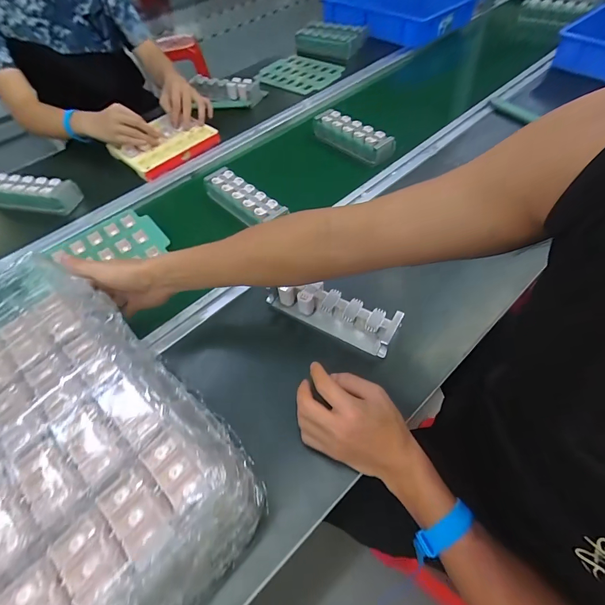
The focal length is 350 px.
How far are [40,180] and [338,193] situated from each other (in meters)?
0.705

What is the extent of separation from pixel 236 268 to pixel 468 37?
1.259 meters

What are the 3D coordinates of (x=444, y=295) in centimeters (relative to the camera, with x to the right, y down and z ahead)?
(20.4, -1.0, 49.8)

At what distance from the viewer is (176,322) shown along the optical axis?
0.520 m

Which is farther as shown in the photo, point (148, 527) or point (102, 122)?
point (102, 122)

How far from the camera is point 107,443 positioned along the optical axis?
0.310 meters

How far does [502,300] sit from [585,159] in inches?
11.93

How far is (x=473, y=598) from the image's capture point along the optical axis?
12.12 inches

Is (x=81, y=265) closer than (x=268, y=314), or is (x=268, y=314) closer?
(x=81, y=265)

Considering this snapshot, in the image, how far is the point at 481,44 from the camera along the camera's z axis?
1.195m

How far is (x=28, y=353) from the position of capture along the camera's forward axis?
0.366m

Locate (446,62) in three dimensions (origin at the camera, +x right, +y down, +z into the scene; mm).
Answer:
(473, -789, 1136)

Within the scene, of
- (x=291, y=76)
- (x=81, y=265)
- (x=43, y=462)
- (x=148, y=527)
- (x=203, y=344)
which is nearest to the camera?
(x=148, y=527)

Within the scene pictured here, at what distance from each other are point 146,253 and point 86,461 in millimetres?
375

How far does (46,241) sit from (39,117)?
0.395m

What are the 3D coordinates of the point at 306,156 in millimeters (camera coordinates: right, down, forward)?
(11, -381, 903)

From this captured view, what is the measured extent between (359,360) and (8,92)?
978mm

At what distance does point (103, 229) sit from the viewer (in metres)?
0.639

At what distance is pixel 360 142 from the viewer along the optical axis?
714 mm

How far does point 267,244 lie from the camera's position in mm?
384

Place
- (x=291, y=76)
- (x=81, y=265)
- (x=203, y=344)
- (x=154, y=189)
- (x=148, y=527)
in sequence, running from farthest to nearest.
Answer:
(x=291, y=76)
(x=154, y=189)
(x=203, y=344)
(x=81, y=265)
(x=148, y=527)

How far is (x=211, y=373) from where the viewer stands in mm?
516

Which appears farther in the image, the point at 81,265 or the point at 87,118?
the point at 87,118
